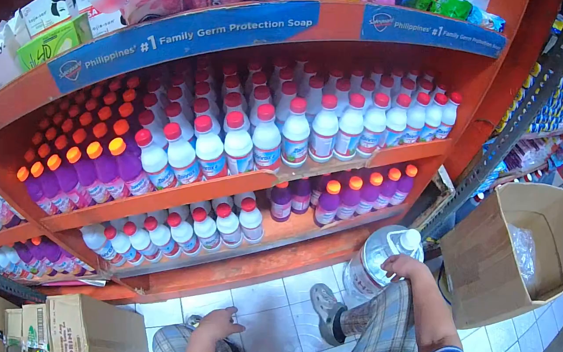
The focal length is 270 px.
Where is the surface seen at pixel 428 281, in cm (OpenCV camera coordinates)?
(29.1, 20.4, 44.6)

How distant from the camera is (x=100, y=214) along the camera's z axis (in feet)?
1.361

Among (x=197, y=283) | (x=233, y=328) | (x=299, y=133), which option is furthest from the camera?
(x=197, y=283)

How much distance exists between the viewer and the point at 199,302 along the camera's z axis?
2.957ft

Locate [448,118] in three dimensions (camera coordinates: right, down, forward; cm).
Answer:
(34.0, -12.4, 46.7)

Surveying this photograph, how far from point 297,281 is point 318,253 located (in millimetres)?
146

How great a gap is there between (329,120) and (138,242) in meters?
0.507

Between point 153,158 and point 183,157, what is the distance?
0.163 ft

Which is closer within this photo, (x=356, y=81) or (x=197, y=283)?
(x=356, y=81)

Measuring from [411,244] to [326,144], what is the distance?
390mm

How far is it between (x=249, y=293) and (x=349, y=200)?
1.793ft

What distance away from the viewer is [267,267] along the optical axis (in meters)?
0.927

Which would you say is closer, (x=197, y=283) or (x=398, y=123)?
(x=398, y=123)

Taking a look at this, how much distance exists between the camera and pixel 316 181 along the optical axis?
2.210 ft

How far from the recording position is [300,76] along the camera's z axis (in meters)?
0.465

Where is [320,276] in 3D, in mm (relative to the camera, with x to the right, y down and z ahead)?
(151, 390, 989)

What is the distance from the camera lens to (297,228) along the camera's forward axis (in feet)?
2.368

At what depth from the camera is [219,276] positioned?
0.912 m

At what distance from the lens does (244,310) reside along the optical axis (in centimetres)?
88.9

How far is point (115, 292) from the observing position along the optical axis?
77.1 cm

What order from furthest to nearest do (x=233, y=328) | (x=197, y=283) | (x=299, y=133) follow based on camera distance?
(x=197, y=283)
(x=233, y=328)
(x=299, y=133)

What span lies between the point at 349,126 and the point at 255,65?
21.2 cm
